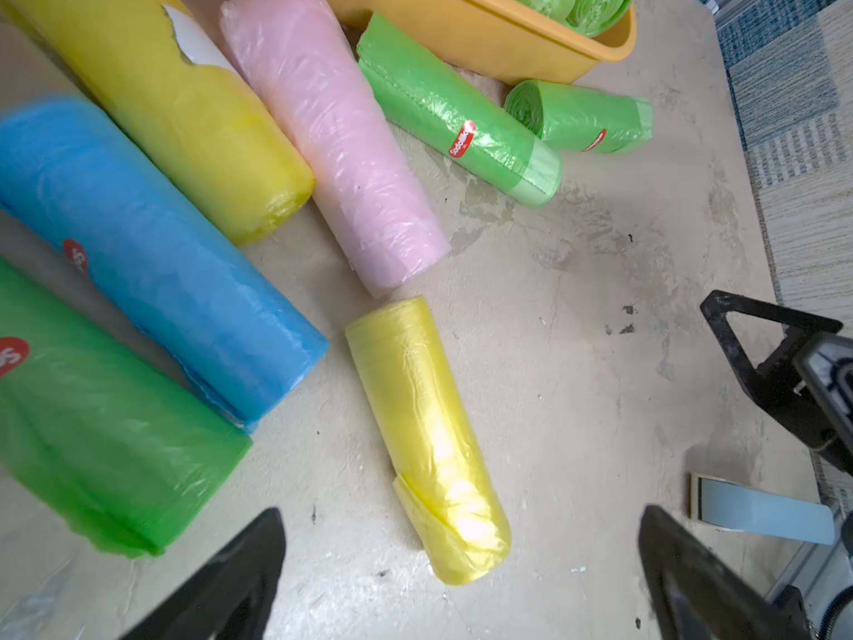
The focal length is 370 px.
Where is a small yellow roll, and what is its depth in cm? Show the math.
Location: (427, 424)
Edges: (379, 309), (478, 579)
Size in the image = sqrt((478 - 379)^2 + (579 - 309)^2) = 288 px
Physical size: about 12.8 cm
Depth = focal length * physical size / size in the image = 370 * 12.8 / 288 = 16.4 cm
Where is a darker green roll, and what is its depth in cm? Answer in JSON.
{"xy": [62, 413], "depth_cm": 11.1}
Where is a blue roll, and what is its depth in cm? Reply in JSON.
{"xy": [138, 246], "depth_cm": 12.7}
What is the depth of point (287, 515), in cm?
17.4
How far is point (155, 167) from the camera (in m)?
0.146
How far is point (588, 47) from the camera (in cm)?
23.6
